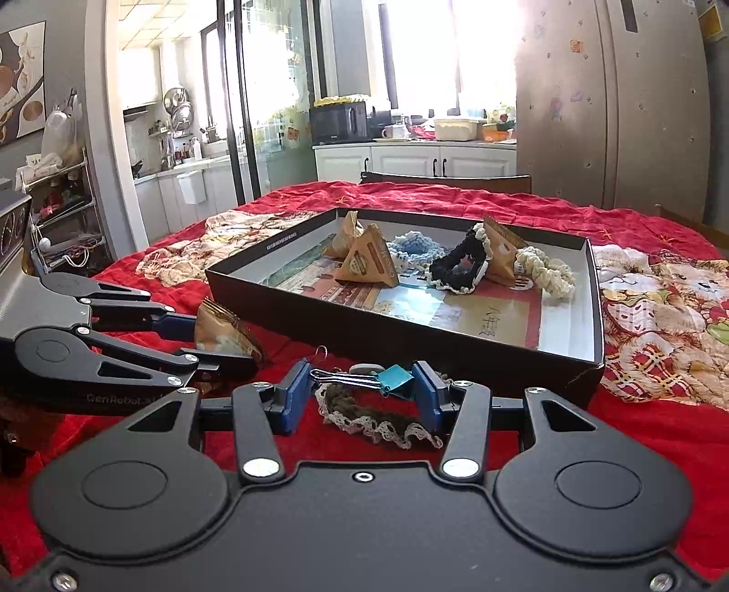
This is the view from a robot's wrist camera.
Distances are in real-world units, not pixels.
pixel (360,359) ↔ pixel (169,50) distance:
4.47 metres.
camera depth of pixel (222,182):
2.52 metres.
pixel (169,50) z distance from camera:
2.80 metres.
